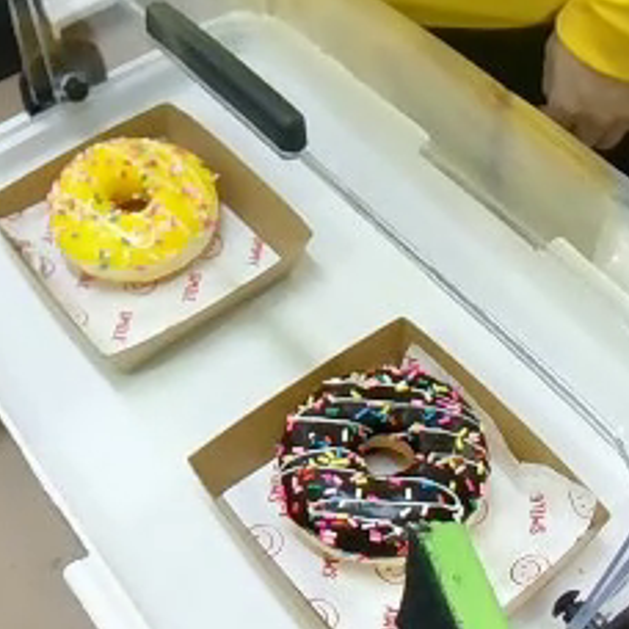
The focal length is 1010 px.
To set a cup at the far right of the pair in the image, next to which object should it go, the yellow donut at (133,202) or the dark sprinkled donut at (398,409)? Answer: The dark sprinkled donut.
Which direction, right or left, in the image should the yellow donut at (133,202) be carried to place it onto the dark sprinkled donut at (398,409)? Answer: Right.
